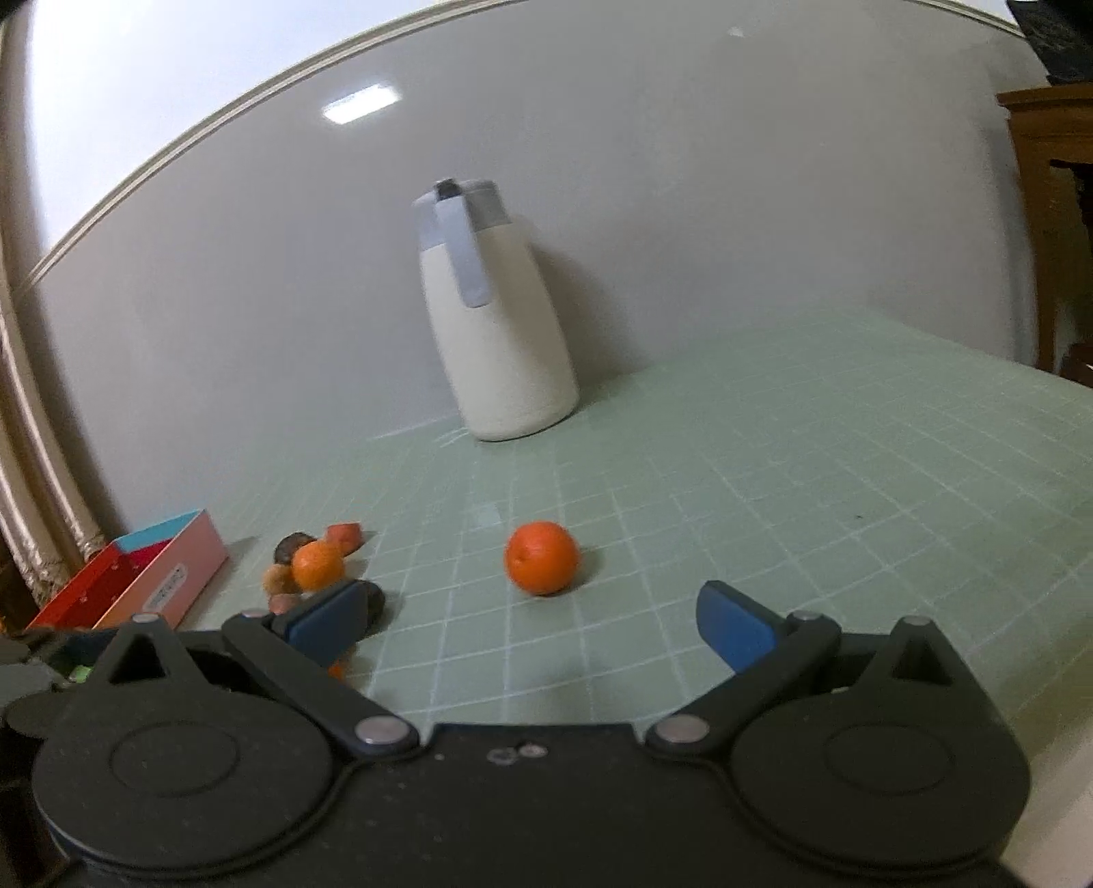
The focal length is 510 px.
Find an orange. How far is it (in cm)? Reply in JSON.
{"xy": [540, 553], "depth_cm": 25.2}
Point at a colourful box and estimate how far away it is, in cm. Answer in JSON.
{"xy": [157, 568], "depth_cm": 34.2}
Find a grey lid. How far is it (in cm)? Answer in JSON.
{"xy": [479, 192], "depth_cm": 44.0}
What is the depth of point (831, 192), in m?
0.522
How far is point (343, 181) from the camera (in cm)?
53.4
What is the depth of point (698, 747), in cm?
5.2
